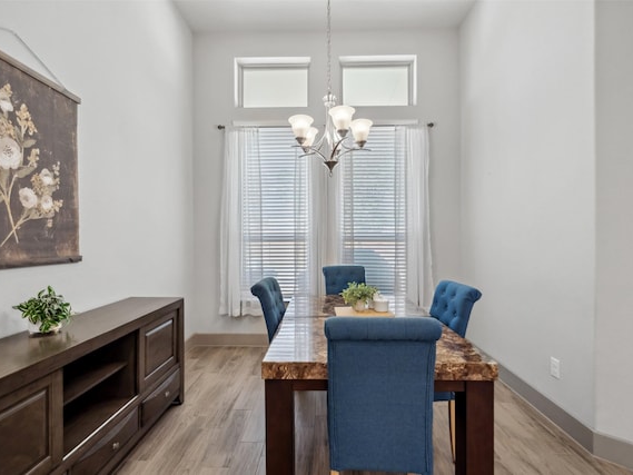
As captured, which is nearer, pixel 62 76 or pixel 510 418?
pixel 62 76

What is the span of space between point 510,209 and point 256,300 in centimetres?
279

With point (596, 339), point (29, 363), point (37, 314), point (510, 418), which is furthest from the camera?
point (510, 418)

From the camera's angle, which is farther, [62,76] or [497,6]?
[497,6]

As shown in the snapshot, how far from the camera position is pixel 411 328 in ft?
4.06

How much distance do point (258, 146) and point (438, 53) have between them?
2409 millimetres

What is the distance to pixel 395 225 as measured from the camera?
160 inches

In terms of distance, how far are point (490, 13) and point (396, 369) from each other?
3638 mm

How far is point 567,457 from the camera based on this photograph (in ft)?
6.62

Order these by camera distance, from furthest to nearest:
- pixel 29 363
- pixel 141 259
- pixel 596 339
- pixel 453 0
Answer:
pixel 453 0 > pixel 141 259 > pixel 596 339 > pixel 29 363

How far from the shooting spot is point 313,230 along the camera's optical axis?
4.05 metres

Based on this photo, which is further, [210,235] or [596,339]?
[210,235]

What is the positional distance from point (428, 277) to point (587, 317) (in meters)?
1.93

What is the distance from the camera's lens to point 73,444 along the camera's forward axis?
155 centimetres

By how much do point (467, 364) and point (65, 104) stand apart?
8.55 ft

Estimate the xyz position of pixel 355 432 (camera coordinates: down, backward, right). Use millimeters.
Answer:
(771, -1360, 154)

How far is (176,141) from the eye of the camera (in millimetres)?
3692

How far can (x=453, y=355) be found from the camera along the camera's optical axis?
5.00 ft

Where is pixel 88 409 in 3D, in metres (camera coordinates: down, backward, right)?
(0.93, -1.85, -1.24)

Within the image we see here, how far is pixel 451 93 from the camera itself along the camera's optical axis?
409cm

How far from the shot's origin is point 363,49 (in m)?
4.10

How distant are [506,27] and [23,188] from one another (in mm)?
3803

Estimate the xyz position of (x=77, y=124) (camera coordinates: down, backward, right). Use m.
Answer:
(-0.72, -2.18, -1.53)
